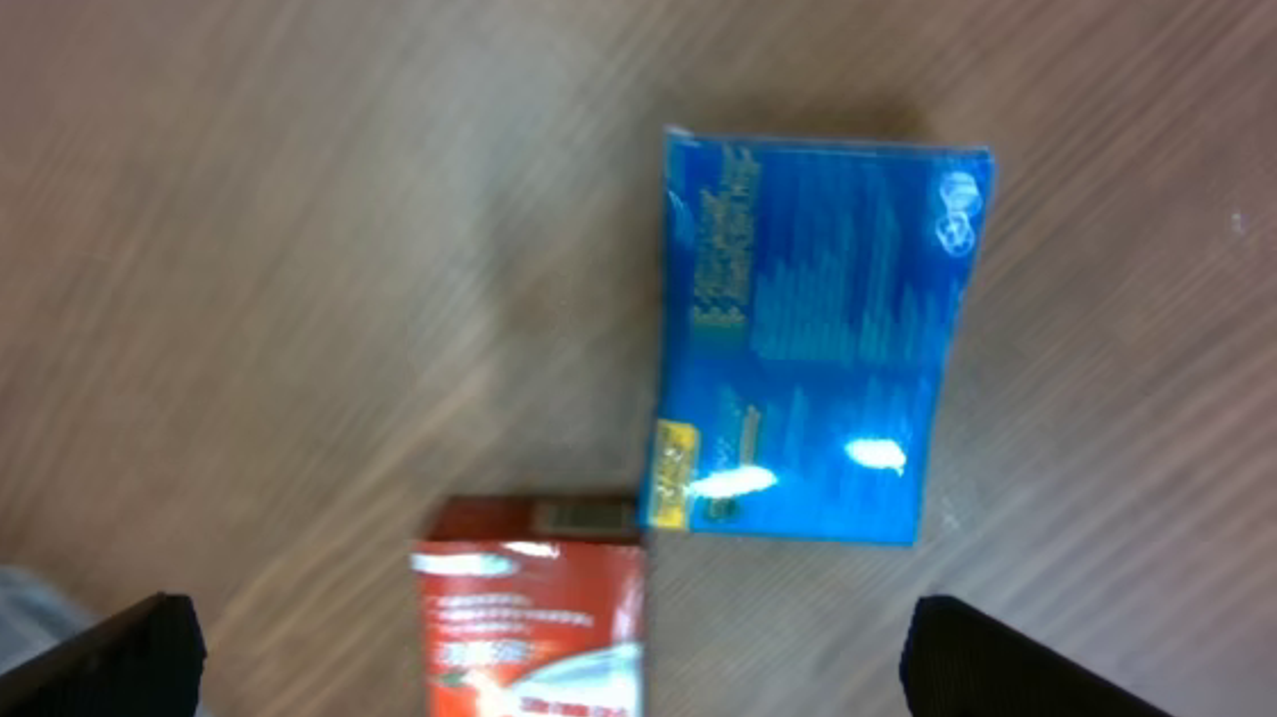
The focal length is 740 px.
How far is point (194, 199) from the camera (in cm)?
24.4
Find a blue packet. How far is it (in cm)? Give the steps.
Pixel: (818, 228)
Endpoints: (806, 538), (830, 145)
Apparent size = √((830 - 806)² + (538 - 145)²) = 394 px
Actual size ≈ 11.0 cm
Depth = focal length · actual size / apparent size = 740 · 11.0 / 394 = 20.7 cm
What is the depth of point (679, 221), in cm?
19.7
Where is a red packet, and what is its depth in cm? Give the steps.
Pixel: (526, 561)
Endpoints: (425, 634), (639, 637)
Apparent size = √((639 - 425)² + (637 - 634)²) = 214 px
Actual size ≈ 7.0 cm
Depth = focal length · actual size / apparent size = 740 · 7.0 / 214 = 24.2 cm
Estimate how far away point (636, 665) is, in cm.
23.1
